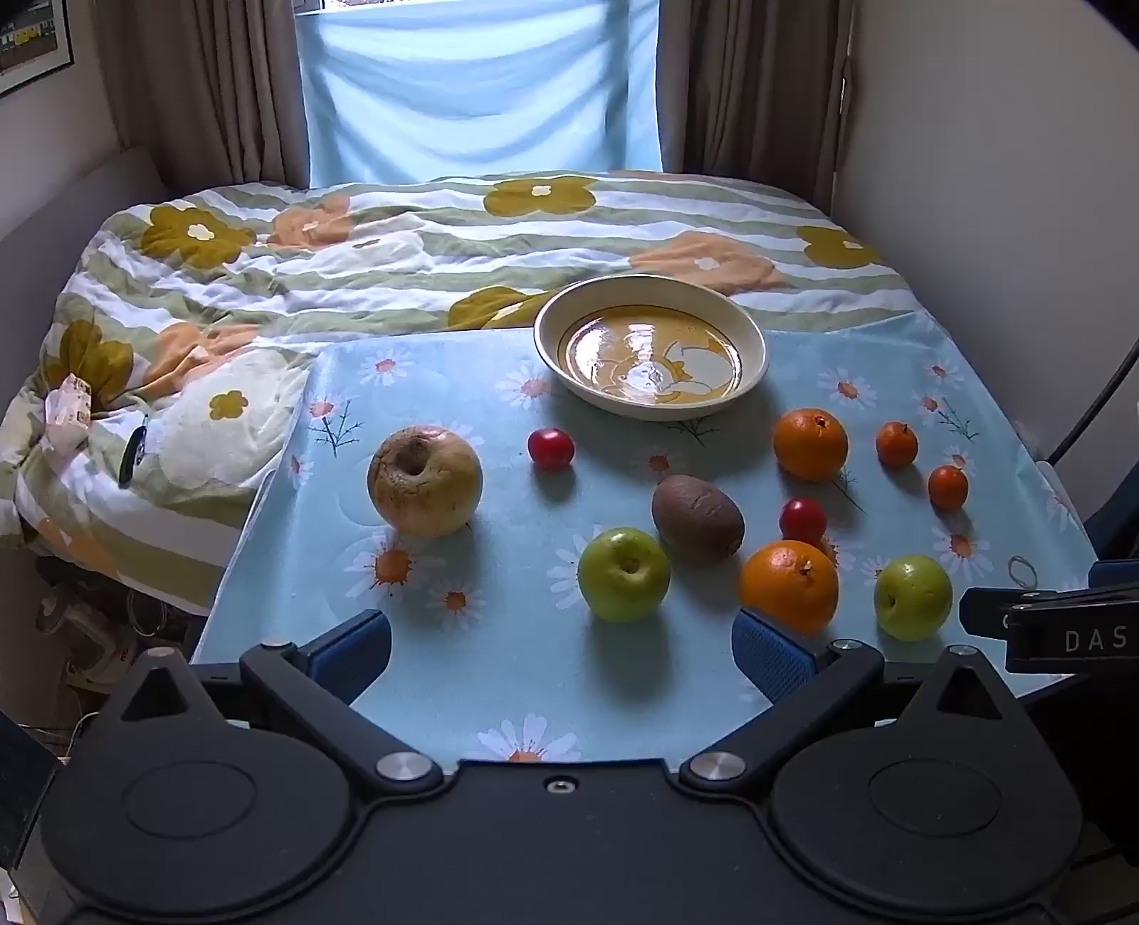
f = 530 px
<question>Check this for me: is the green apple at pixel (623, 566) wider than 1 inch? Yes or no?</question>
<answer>Yes</answer>
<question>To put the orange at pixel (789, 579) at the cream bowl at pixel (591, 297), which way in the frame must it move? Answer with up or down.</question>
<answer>Up</answer>
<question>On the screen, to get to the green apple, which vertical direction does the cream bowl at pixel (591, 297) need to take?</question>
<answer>Down</answer>
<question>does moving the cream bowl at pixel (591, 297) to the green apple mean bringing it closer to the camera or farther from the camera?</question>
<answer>Closer</answer>
